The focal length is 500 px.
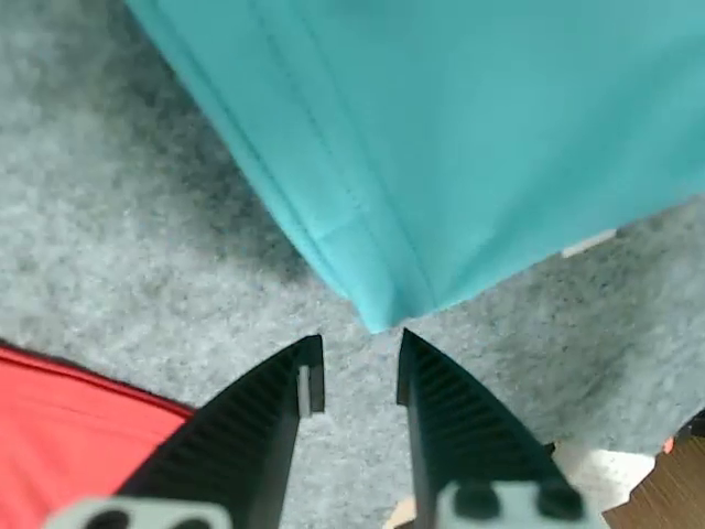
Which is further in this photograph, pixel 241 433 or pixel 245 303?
pixel 245 303

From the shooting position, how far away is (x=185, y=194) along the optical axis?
0.351ft

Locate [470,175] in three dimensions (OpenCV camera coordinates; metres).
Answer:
(0.029, -0.022, 0.122)

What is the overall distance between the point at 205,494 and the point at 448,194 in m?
0.08

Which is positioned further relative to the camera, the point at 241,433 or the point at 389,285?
the point at 389,285

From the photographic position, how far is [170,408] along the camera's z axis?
14.7 centimetres

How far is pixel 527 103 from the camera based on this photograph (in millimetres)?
112

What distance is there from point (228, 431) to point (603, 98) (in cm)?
11.0

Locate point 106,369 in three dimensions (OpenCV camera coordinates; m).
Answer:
(-0.065, 0.028, 0.133)

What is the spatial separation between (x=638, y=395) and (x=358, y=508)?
0.425ft

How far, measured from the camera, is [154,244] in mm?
113

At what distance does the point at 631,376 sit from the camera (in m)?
0.20

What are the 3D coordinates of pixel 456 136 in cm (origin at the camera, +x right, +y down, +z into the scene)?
(2.4, -3.0, 11.4)

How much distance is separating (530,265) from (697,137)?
53mm

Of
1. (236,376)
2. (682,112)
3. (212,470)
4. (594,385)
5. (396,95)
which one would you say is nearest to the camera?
(212,470)

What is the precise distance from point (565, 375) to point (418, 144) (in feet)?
0.40

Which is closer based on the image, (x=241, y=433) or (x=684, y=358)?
(x=241, y=433)

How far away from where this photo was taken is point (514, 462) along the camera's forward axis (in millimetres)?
85

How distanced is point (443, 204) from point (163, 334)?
80 millimetres

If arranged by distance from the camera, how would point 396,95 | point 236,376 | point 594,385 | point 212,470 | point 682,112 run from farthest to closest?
point 594,385 > point 236,376 > point 682,112 > point 396,95 > point 212,470

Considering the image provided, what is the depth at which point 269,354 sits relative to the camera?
0.14m

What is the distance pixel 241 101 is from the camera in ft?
0.32

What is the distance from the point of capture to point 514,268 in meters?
0.14
